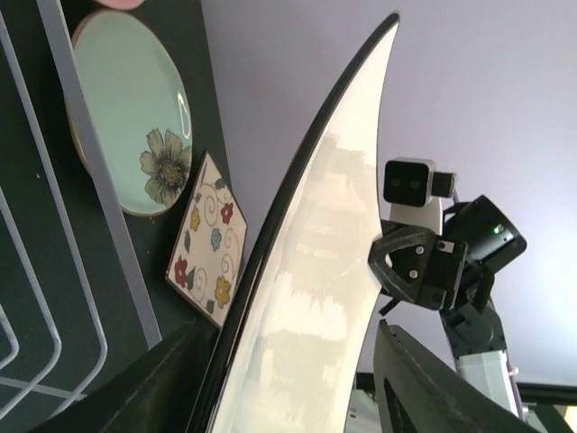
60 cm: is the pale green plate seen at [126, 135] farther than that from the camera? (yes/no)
No.

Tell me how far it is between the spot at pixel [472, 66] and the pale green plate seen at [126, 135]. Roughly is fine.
53 cm.

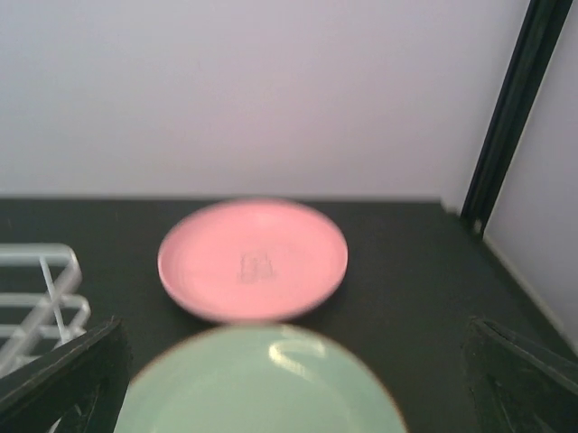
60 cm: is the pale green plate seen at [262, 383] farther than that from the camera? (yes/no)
No.

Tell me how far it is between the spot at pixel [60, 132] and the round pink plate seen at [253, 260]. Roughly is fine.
33 cm.

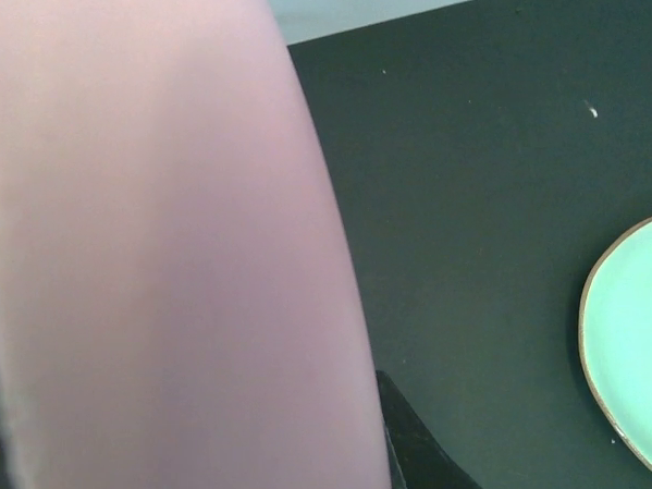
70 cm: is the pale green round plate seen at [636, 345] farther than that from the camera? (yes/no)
No.

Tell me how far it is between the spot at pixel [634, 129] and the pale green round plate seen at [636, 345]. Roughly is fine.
17 cm.

